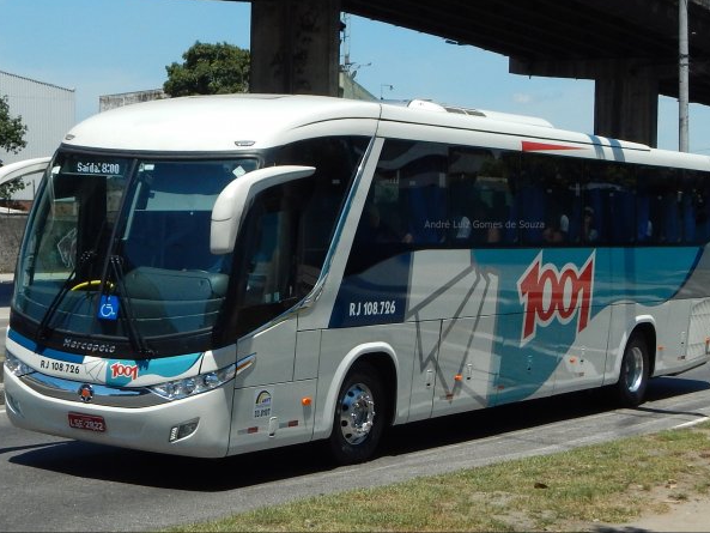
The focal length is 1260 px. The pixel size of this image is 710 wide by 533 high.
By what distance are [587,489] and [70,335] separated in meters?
4.27

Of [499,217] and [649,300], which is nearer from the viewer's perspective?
[499,217]

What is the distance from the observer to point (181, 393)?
9.83 m

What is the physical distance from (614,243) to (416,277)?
14.6 feet

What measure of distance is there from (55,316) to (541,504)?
4.25 metres

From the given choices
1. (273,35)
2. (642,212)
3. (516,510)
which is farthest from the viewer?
(273,35)

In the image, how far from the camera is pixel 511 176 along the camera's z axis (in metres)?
13.6

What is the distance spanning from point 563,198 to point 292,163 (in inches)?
195

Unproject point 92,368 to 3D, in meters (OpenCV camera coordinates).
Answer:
(-2.08, 0.81, 10.00)

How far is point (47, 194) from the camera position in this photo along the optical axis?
1092 cm

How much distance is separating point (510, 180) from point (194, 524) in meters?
6.43

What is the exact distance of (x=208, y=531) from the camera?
785 centimetres

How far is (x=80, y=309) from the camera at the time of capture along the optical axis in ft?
33.4

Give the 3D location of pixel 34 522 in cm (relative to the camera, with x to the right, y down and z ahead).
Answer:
(-223, 178, 872)

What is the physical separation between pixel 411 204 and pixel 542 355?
3212mm

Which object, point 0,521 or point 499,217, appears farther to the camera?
point 499,217

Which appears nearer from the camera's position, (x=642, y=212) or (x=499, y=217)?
(x=499, y=217)

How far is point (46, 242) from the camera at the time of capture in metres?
10.8

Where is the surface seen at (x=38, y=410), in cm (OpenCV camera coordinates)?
(-260, 118, 1034)

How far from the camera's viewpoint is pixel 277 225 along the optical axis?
10414 millimetres

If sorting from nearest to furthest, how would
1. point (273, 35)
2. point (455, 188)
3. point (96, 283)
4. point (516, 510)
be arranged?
1. point (516, 510)
2. point (96, 283)
3. point (455, 188)
4. point (273, 35)

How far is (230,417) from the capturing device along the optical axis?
10013mm

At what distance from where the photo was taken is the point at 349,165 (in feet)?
36.9
